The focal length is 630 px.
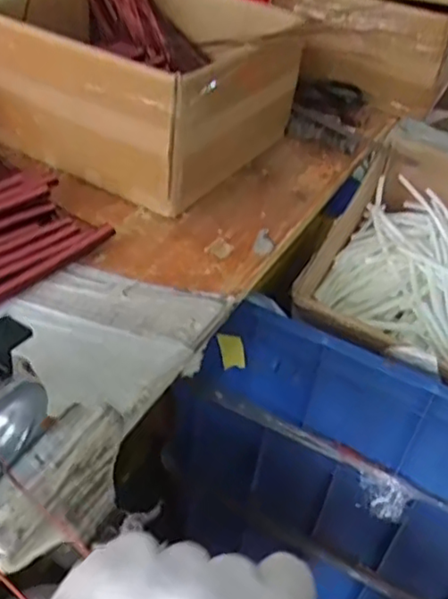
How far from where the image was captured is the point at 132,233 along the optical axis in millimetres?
752

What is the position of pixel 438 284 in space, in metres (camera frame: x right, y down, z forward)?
(0.322, -0.022, 0.947)

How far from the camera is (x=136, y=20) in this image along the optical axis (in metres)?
0.918

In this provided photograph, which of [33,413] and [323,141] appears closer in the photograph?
[33,413]

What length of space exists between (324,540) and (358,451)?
263 mm

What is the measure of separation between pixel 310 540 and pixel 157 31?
853mm

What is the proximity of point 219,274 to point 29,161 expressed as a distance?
1.090ft

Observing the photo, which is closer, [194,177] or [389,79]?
[194,177]

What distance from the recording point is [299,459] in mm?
970

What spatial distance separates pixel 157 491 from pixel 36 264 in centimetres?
62.7

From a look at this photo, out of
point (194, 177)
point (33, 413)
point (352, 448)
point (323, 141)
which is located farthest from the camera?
point (323, 141)

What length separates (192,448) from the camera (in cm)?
109.9

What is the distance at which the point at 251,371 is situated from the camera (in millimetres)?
892

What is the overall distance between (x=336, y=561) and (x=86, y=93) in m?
0.825

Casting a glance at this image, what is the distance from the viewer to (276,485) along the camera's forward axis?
1.035 meters

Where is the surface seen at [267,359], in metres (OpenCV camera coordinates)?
(0.059, 0.082, 0.866)

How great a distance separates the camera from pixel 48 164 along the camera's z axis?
84.9 centimetres

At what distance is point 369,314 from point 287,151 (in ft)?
0.898

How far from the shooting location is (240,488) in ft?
3.546

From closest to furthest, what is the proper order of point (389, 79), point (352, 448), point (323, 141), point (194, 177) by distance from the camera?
1. point (194, 177)
2. point (352, 448)
3. point (323, 141)
4. point (389, 79)

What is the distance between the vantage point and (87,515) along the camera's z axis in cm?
36.8

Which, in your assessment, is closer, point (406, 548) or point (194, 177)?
point (194, 177)

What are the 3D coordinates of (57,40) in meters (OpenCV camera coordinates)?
(-0.188, -0.293, 0.724)
